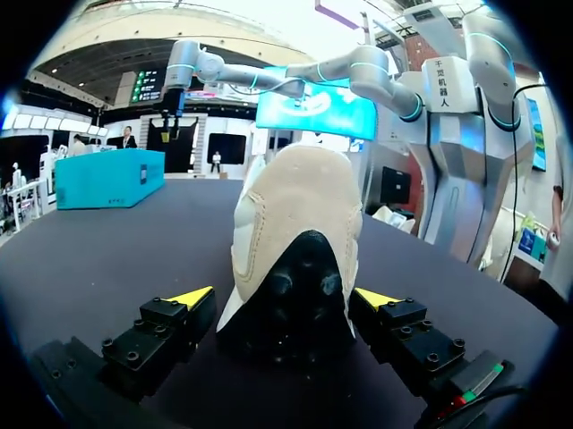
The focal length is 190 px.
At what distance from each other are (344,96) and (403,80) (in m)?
0.926

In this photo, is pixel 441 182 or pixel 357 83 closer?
pixel 357 83

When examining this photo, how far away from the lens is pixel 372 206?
186.2 cm

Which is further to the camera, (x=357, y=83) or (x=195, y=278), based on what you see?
(x=357, y=83)

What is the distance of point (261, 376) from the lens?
0.268 ft

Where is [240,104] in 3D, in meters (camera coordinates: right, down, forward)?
(-1.408, -3.639, 5.087)

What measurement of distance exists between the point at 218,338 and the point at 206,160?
6387mm

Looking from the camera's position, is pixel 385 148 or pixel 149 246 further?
pixel 385 148

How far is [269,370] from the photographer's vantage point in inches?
3.42

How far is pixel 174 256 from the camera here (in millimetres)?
195

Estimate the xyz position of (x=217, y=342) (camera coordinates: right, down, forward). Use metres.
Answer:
(-0.045, 0.082, 0.100)

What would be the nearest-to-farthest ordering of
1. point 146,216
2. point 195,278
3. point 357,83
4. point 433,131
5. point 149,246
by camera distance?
1. point 195,278
2. point 149,246
3. point 146,216
4. point 357,83
5. point 433,131

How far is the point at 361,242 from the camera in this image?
1.028 ft

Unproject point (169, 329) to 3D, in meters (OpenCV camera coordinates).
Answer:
(-0.045, 0.043, 0.054)

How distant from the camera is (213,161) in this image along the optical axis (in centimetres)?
566.3

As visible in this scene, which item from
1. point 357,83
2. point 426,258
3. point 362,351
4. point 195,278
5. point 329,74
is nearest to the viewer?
point 362,351

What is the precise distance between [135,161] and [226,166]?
5.991 m

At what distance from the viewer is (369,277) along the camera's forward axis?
0.667 ft

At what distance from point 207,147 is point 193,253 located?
6293mm

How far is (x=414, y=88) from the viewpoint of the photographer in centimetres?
46.4

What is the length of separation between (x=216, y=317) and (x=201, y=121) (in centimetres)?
657.6

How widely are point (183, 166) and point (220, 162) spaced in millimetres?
1251

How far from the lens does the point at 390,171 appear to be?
1679mm
